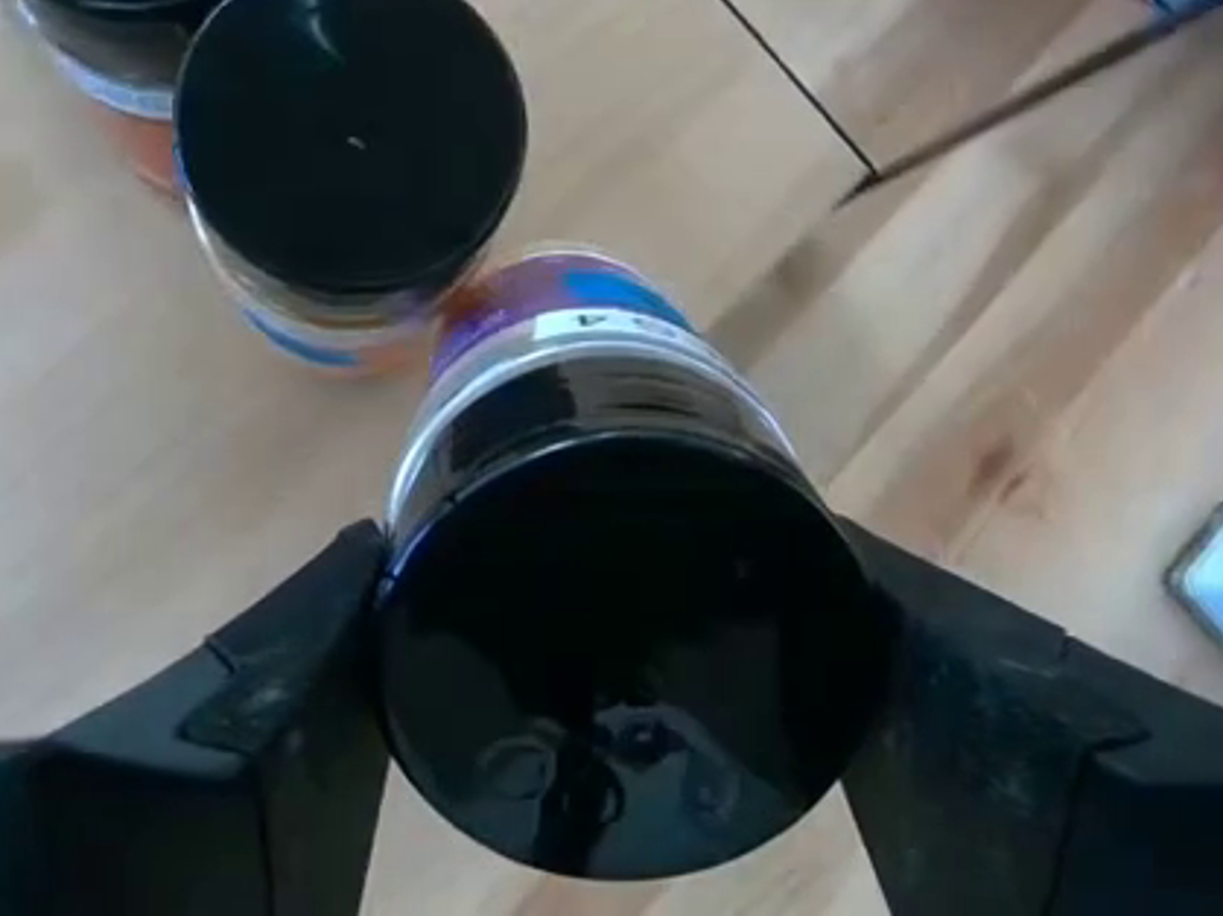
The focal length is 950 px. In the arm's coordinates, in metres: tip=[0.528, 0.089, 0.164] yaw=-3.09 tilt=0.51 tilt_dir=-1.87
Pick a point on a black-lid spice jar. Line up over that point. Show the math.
Black-lid spice jar: at (593, 523)
Going straight down, the gripper lands at: (593, 563)
Gap right in the picture ≈ -0.008 m
Gap up in the picture ≈ 0.004 m
Picture right, in the arm's axes = (cos(yaw), sin(yaw)) = (cos(-3.09), sin(-3.09)) = (-0.999, -0.052)
Picture up, in the arm's axes = (-sin(yaw), cos(yaw)) = (0.052, -0.999)
Move = gap right * picture right + gap up * picture up = -0.008 * (-0.999, -0.052) + 0.004 * (0.052, -0.999) = (0.008, -0.004) m
Target = tip + move = (0.528, 0.089) + (0.008, -0.004) = (0.536, 0.085) m
Length of the move = sqrt(0.008^2 + (-0.004)^2) = 0.009 m
Lined up before moving (within 0.02 m)? 0.009 < 0.02, so yes
